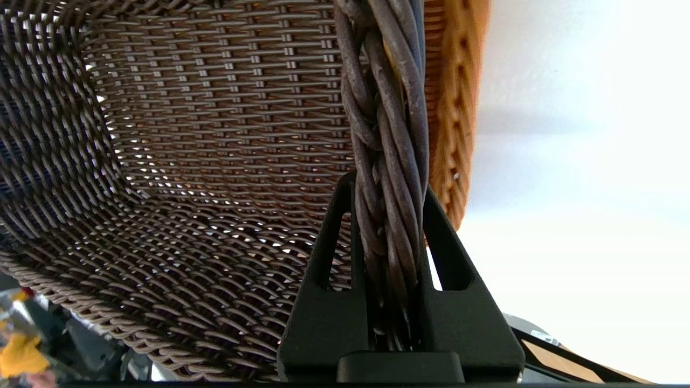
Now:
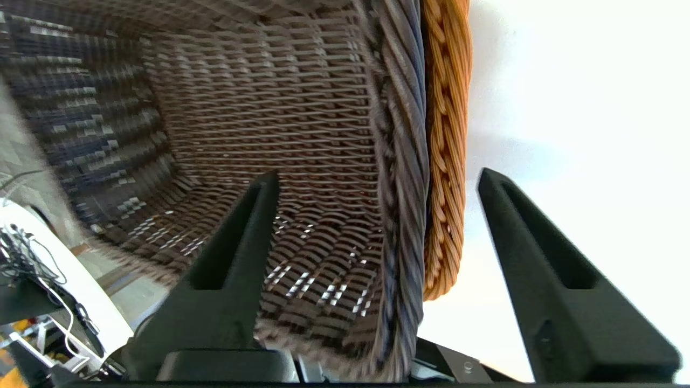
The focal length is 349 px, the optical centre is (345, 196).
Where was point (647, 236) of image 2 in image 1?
[639, 182]
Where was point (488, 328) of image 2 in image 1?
[486, 276]
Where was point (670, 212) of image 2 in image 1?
[662, 158]
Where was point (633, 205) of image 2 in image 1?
[628, 152]
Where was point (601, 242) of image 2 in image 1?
[596, 189]
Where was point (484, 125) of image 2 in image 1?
[491, 77]
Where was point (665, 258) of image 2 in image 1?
[653, 202]
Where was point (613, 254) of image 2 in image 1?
[606, 200]
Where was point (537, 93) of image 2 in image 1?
[543, 44]
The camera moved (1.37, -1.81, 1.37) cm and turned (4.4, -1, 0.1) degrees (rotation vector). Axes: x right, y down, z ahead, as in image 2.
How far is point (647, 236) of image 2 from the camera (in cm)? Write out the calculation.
Match in image 1: (639, 182)
Lens distortion: small
With the camera's turn undone = (639, 182) rotated by (-4.4, 1, -0.1) degrees = (650, 208)
Disparity in y = 208 − 236 = -28 px
Pixels from centre = 208 − 196 = 12 px
Depth = (focal length × move down − pixels from centre × move ahead) / disparity = (349 × (-1.81) − 12 × 1.37) / (-28) = (-631.69 − 16.44) / (-28) = -648.13 / (-28) = 23.1 cm
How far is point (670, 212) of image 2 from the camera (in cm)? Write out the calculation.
Match in image 1: (662, 158)
Lens distortion: small
With the camera's turn undone = (662, 158) rotated by (-4.4, 1, -0.1) degrees = (671, 184)
Disparity in y = 184 − 212 = -28 px
Pixels from centre = 184 − 196 = -12 px
Depth = (focal length × move down − pixels from centre × move ahead) / disparity = (349 × (-1.81) − (-12) × 1.37) / (-28) = (-631.69 − (-16.44)) / (-28) = -615.25 / (-28) = 22.0 cm
